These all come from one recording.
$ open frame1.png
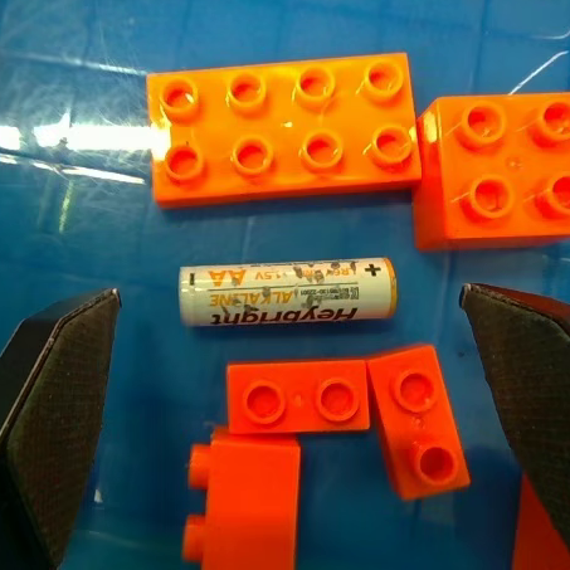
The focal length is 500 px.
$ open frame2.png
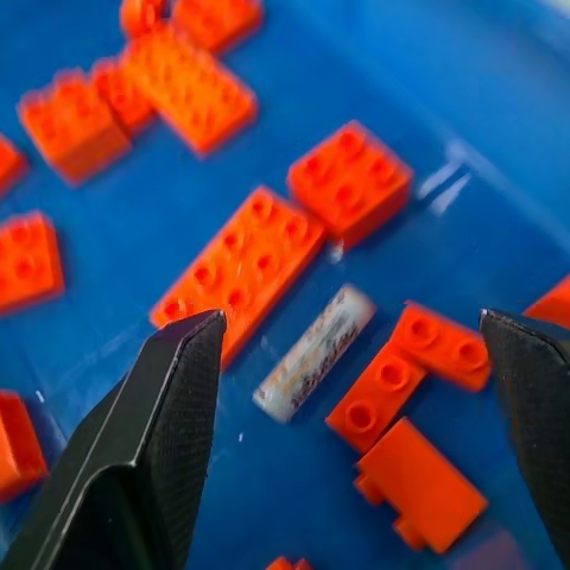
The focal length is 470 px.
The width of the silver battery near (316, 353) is 0.014 m.
